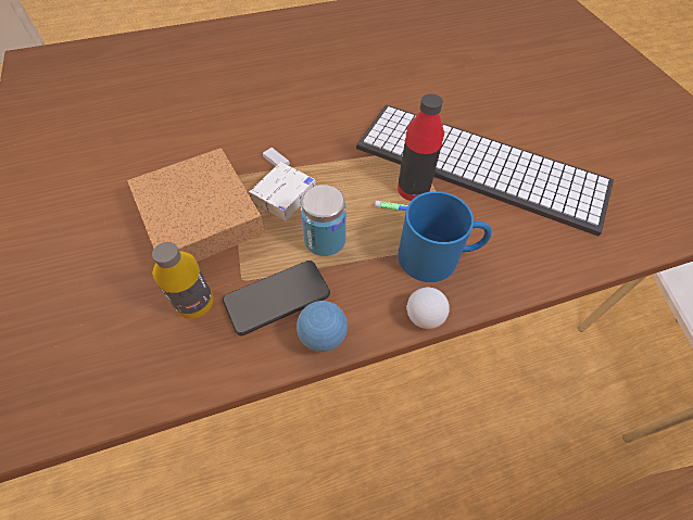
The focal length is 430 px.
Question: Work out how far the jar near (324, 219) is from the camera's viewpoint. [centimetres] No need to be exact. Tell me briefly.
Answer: Depth: 59 cm.

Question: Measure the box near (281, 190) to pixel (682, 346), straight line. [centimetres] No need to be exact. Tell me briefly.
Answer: approx 162 cm

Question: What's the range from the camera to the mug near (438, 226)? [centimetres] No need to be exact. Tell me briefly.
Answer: 67 cm from the camera.

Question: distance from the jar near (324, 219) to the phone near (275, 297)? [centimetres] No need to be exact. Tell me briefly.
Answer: 13 cm or so.

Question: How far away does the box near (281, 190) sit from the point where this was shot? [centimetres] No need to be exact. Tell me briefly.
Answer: That's 71 cm.

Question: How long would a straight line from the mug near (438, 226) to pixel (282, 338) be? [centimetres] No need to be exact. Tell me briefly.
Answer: Somewhere around 29 cm.

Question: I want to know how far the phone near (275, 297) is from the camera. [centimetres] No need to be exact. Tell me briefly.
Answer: The camera is 62 cm from the phone near (275, 297).

